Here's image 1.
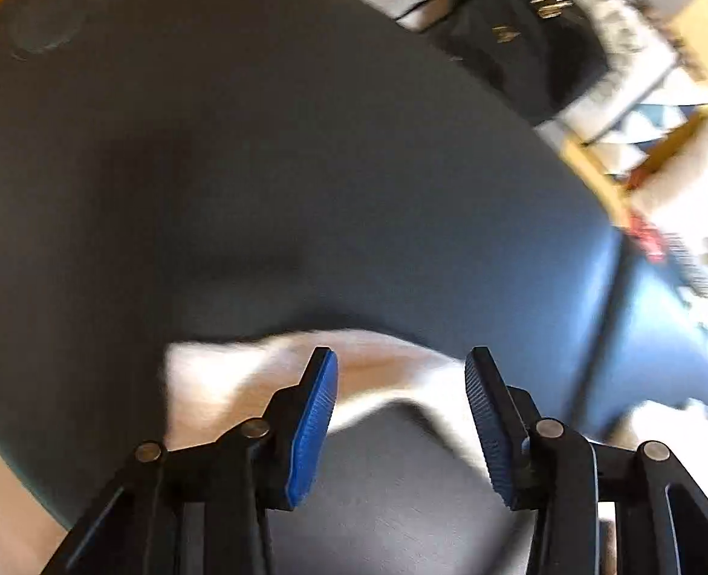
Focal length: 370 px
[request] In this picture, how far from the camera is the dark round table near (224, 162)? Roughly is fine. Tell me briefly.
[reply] About 9 inches.
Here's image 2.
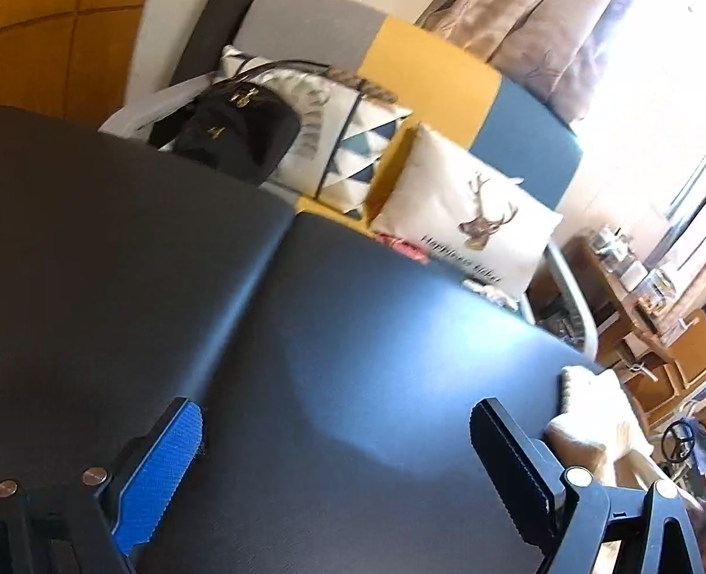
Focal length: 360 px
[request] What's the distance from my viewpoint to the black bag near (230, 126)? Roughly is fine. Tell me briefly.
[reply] Close to 28 inches.
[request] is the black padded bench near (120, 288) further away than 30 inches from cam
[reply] no
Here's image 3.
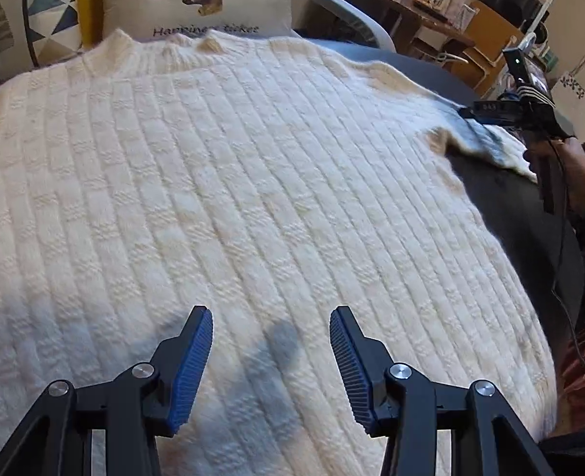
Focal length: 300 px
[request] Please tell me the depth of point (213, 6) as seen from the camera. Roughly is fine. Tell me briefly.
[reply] 21 inches, roughly.
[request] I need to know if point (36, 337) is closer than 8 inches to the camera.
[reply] yes
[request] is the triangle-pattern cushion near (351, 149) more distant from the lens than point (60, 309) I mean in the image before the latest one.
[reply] yes
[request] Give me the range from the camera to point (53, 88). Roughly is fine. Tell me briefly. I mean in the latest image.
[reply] Around 7 inches.
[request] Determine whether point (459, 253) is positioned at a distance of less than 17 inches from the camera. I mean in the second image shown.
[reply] no
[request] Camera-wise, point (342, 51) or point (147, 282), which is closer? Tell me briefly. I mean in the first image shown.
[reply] It's point (147, 282).
